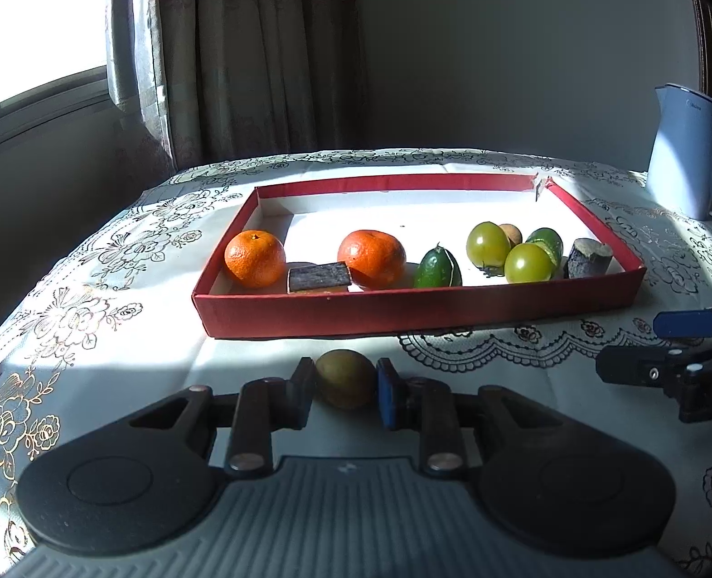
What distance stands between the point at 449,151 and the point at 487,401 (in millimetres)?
549

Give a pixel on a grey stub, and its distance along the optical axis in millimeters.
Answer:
[587, 258], 200 millimeters

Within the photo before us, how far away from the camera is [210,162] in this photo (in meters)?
0.652

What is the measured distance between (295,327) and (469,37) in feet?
4.096

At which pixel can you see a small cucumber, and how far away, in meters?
(438, 268), 0.191 meters

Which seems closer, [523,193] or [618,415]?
[618,415]

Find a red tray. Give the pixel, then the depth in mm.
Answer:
(401, 309), 181 mm

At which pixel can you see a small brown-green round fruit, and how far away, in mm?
[346, 378], 136 mm

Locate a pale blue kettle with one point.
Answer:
(682, 151)

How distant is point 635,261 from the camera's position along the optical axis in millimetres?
191

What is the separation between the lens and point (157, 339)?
7.68 inches

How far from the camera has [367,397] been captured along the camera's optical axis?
0.142 meters

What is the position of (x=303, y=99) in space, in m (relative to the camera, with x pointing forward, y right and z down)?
(0.835, -0.145, -0.533)

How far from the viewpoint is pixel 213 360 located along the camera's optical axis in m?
0.182

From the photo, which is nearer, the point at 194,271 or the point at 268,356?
the point at 268,356

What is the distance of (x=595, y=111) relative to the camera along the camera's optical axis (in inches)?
34.53

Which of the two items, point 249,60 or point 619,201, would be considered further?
point 249,60

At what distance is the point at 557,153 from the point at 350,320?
1255 millimetres

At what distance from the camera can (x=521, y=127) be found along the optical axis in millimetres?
1032

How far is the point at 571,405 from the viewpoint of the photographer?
14.2 cm

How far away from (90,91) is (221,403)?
0.817 metres

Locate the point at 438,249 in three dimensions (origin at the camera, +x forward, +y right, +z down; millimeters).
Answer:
(194, 49, -23)
